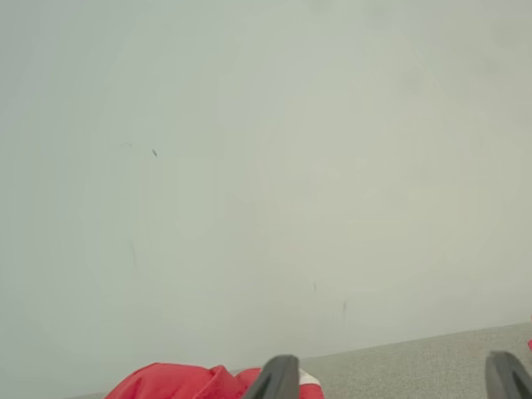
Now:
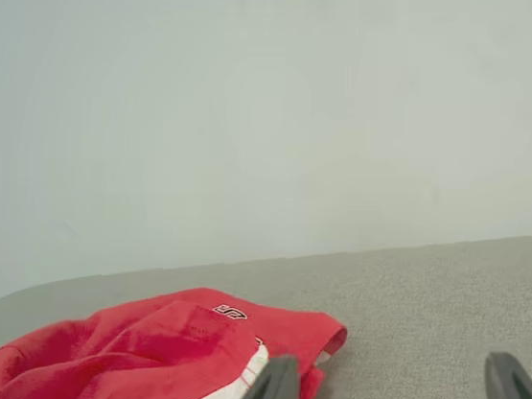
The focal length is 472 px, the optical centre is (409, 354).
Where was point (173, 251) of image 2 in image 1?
[93, 373]
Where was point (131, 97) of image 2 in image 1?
[50, 235]
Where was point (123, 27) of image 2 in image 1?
[41, 176]
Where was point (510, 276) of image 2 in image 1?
[398, 379]
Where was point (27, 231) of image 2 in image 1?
out of view
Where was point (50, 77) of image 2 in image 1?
out of view
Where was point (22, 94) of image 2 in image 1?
out of view
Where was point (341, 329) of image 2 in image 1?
out of view
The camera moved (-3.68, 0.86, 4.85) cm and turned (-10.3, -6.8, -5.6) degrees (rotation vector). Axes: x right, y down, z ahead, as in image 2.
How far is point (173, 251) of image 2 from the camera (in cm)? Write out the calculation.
Match in image 1: (93, 373)
Lens distortion: small
Corrected for the turn = (93, 373) rotated by (10.3, 6.8, 5.6) degrees = (168, 263)
Shift in y = 263 - 251 = 12 px
Pixels from centre = 263 - 354 = -91 px
Depth = (focal length * move down - pixels from centre * move ahead) / shift = (472 * 0.86 - (-91) * 4.85) / 12 = (405.92 - (-441.35)) / 12 = 847.27 / 12 = 70.6 cm
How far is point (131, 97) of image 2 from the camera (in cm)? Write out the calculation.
Match in image 1: (50, 235)
Lens distortion: too large to triangulate
Estimated depth: about 60.1 cm
